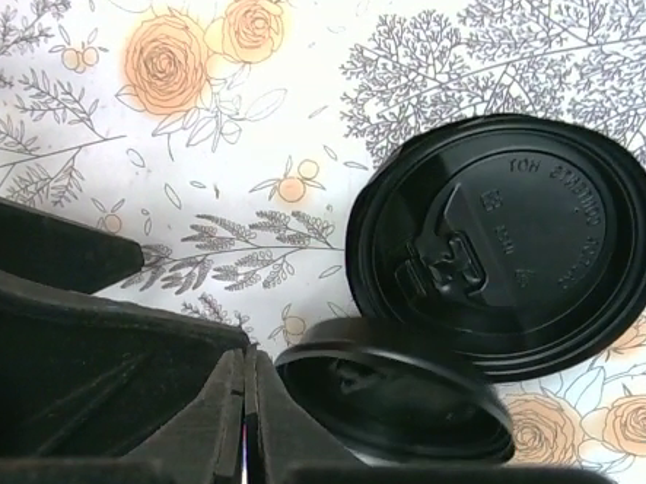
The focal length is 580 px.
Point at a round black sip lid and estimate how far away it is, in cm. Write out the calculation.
Pixel: (508, 235)
Edge pixels: (378, 172), (643, 306)
Span in pixels = √((643 - 378)² + (306 - 172)²) = 297 px
True span ≈ 9.6 cm
Depth = focal length · true span / span in pixels = 580 · 9.6 / 297 = 18.7 cm
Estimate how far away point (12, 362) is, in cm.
12.6
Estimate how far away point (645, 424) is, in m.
0.22
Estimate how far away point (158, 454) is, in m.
0.08
